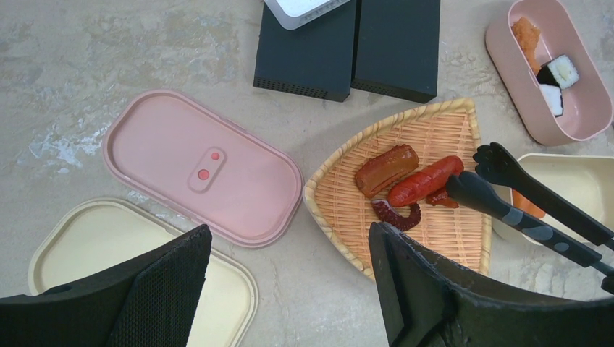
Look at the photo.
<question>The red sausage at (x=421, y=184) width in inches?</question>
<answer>1.0 inches</answer>
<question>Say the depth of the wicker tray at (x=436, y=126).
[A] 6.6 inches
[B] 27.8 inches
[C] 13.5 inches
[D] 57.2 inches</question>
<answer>[C]</answer>
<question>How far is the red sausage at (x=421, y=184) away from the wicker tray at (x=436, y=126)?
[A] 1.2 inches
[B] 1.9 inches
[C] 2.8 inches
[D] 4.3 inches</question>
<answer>[C]</answer>
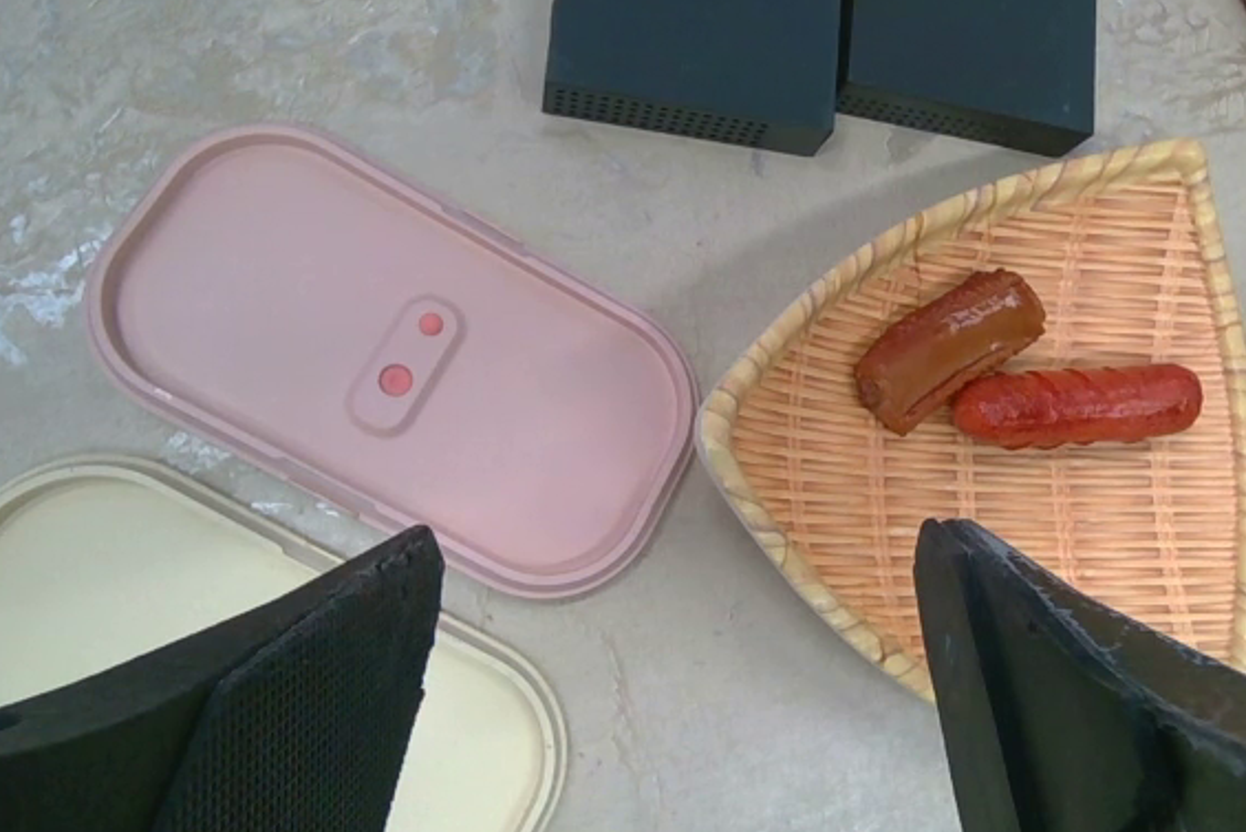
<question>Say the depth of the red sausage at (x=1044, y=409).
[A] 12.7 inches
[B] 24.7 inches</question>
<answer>[A]</answer>
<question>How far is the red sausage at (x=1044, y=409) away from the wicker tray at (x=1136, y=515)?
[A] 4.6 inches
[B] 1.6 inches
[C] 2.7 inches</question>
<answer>[C]</answer>
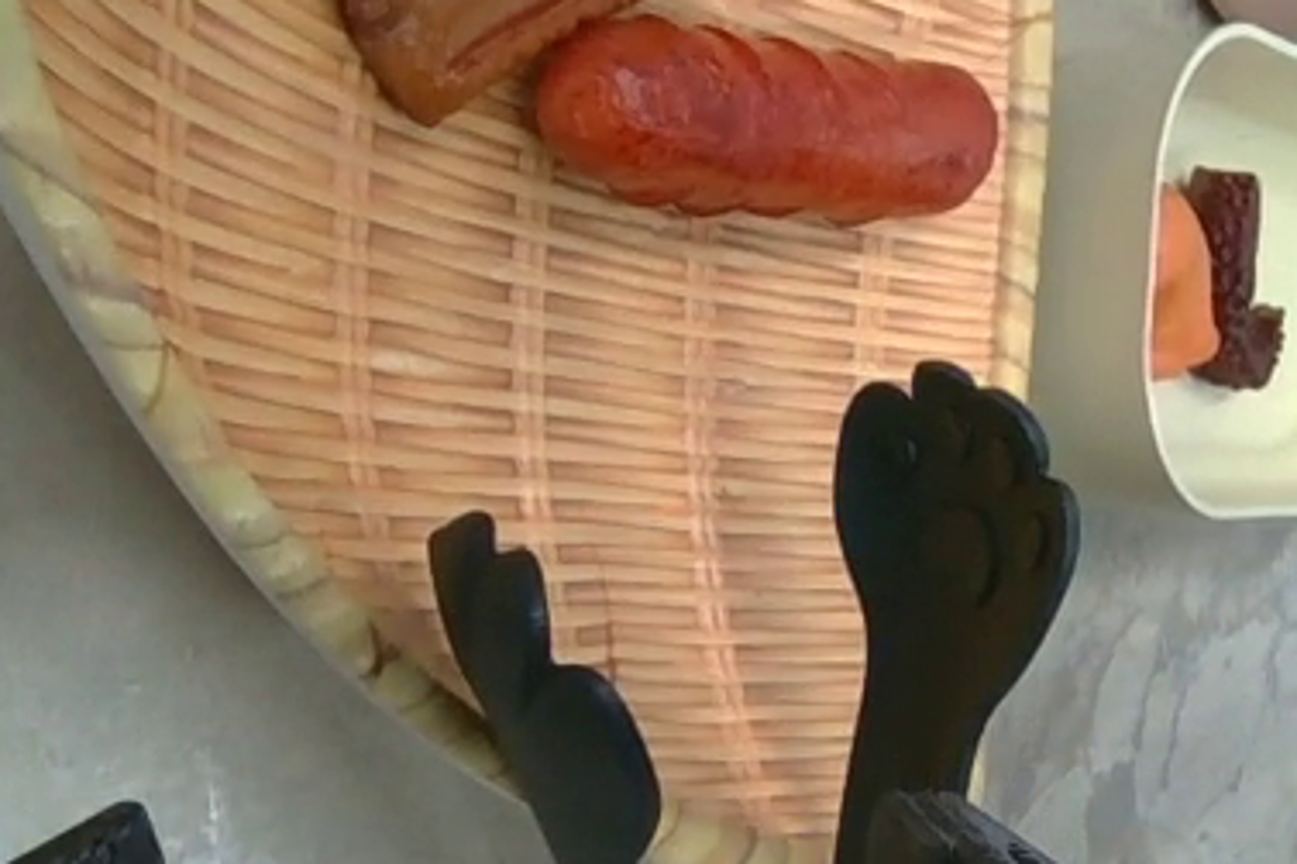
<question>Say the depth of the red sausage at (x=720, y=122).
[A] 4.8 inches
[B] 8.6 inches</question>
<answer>[B]</answer>
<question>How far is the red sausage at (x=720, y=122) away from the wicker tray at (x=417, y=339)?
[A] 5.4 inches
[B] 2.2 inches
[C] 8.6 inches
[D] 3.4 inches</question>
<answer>[B]</answer>
